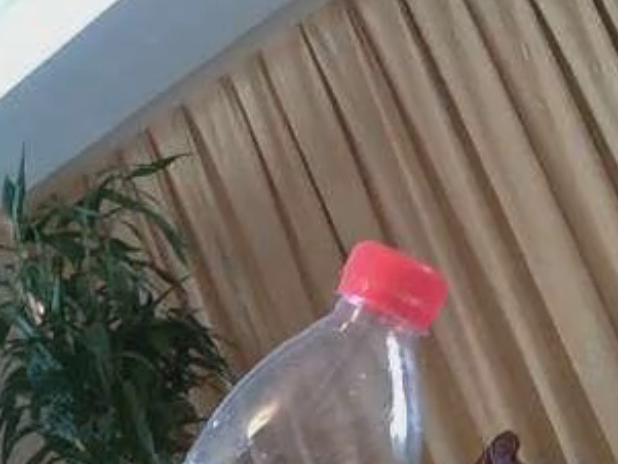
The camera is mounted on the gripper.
[request] What is the Euclidean distance between the spot at (x=512, y=13) and the spot at (x=479, y=142) in metres?
[reply] 0.38 m
[request] Quick check: how far is the spot at (x=577, y=107) from the spot at (x=366, y=354) in metres?
[reply] 2.25 m
[request] Depth estimate for the spot at (x=538, y=202), please. I need it in metres.
[reply] 2.37 m
[request] Is the spot at (x=148, y=430) located more distant from the camera compared to the spot at (x=366, y=354)? Answer yes or no.
[reply] Yes
[request] Can you estimate how far the spot at (x=592, y=345) is from the spot at (x=148, y=430) in metres?
[reply] 1.27 m
[request] Estimate the camera's range to the spot at (x=577, y=107). I need it in metres.
[reply] 2.32 m
[request] How far back from the lens is the spot at (x=512, y=13) in metres?
[reply] 2.44 m
[request] What depth does the camera see the spot at (x=479, y=142) at in metres?
[reply] 2.47 m
